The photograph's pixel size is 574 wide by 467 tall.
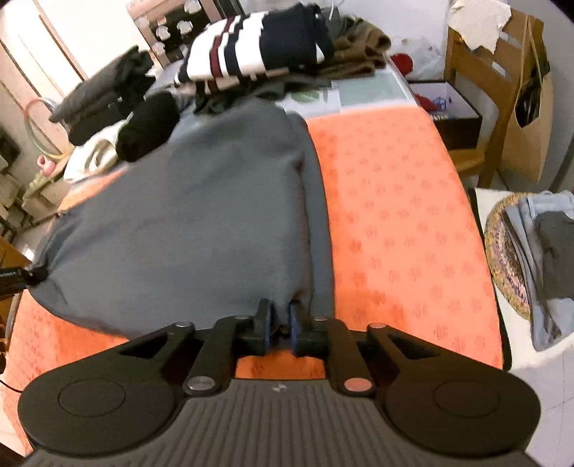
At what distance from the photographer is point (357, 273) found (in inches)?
7.68

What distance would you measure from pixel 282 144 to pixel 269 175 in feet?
0.172

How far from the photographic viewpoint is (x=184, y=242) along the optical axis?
0.666ft

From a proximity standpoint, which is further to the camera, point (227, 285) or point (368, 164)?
point (368, 164)

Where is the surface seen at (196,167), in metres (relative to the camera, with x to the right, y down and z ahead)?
(-0.081, -0.070, 0.240)

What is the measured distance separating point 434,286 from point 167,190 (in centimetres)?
24.6

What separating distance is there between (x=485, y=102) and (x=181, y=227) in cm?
89.7

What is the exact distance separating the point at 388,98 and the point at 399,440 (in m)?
0.370

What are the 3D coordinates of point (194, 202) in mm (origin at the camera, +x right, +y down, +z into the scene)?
(-75, -34, 223)

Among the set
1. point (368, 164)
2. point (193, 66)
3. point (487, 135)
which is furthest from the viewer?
point (487, 135)

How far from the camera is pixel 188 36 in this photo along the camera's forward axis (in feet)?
1.927

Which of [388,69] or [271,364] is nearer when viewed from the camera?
[271,364]

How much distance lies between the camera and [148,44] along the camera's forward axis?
1.970 feet

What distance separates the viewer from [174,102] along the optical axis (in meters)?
0.445

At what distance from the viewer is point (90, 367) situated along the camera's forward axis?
5.1 centimetres

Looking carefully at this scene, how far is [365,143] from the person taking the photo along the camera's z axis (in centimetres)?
26.5

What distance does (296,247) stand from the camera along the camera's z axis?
16.9cm

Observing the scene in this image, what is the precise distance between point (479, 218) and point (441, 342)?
1.699 ft

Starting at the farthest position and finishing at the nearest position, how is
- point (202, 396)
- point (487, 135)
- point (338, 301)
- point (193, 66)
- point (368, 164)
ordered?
point (487, 135)
point (193, 66)
point (368, 164)
point (338, 301)
point (202, 396)

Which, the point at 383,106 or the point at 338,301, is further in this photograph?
the point at 383,106

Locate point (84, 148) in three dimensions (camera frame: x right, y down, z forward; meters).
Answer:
(-0.479, -0.225, 0.490)

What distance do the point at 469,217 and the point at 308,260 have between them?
0.480 feet

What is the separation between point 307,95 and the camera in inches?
14.17
